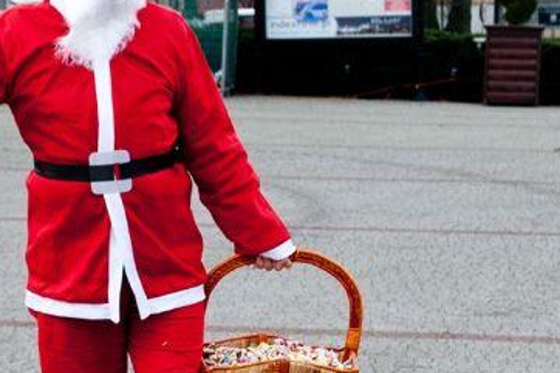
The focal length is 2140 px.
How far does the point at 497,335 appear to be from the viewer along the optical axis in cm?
897

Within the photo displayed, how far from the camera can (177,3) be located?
27.8 m

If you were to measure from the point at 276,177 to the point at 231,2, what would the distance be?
13.0 m

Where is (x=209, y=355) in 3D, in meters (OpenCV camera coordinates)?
(-0.17, 0.41, 5.19)

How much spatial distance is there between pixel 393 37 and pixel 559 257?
57.7 ft

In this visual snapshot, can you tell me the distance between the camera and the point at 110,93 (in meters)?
4.91

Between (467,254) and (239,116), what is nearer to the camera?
(467,254)

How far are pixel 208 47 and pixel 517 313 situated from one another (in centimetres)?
1924

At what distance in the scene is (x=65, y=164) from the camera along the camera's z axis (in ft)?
16.1

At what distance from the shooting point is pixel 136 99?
16.2 ft

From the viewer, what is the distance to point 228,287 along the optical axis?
34.2ft

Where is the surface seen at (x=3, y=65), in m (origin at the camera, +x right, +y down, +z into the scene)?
(-0.63, -0.28, 4.92)

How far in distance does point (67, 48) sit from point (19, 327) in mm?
4348

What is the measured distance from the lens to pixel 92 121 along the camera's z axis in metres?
4.89

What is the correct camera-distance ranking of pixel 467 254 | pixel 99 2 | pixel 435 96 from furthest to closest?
1. pixel 435 96
2. pixel 467 254
3. pixel 99 2

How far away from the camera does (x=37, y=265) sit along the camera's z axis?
4.96 metres

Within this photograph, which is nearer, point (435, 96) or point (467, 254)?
point (467, 254)

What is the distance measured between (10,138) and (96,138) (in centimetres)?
1542

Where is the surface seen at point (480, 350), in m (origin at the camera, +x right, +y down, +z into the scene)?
(0.81, 0.66, 8.60)

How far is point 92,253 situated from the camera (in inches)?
193

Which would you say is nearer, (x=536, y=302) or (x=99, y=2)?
(x=99, y=2)

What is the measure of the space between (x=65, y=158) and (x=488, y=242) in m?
7.55

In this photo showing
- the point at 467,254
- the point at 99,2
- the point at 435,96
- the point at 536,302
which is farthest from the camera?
the point at 435,96
